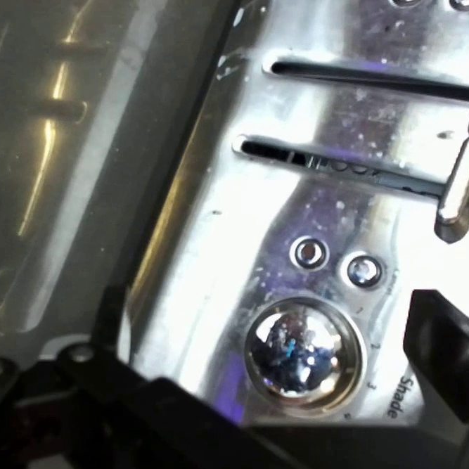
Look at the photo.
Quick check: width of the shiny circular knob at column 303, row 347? About 3.8 centimeters, judging by the image.
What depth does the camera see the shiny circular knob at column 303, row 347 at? Somewhere near 17.2 centimeters.
